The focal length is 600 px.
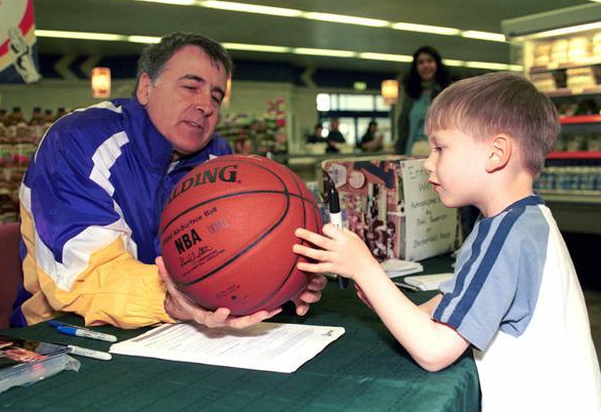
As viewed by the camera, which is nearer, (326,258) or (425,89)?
(326,258)

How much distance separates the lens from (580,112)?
5419mm

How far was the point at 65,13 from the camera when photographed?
947cm

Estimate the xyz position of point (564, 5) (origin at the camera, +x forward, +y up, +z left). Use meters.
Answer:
(9.60, 3.21, -4.24)

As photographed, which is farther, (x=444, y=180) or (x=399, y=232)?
(x=399, y=232)

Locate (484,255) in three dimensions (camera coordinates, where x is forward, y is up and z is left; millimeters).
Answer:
(1069, -89, -329)

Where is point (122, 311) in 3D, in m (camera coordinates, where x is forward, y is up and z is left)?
(1.33, -0.23, 0.40)

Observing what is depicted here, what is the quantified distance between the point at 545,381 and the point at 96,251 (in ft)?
3.37

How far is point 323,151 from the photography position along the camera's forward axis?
11053 millimetres

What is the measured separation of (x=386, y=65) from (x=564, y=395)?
1684 cm

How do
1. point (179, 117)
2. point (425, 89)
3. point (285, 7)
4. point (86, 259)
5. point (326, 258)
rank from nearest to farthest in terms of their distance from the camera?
point (326, 258) < point (86, 259) < point (179, 117) < point (425, 89) < point (285, 7)

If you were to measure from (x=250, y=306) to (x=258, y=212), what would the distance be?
18cm

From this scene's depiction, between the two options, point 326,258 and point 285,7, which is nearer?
point 326,258

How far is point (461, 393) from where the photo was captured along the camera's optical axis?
1.00m

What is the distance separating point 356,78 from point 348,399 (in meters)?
18.6

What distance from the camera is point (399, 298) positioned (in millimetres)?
1078

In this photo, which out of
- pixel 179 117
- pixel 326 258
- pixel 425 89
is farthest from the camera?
pixel 425 89

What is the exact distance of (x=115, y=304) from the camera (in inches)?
52.5

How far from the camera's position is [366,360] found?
1.10m

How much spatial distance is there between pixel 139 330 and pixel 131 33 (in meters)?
10.8

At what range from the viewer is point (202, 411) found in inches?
35.1

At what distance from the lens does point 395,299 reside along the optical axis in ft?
3.53

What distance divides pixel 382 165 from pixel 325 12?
8355 millimetres
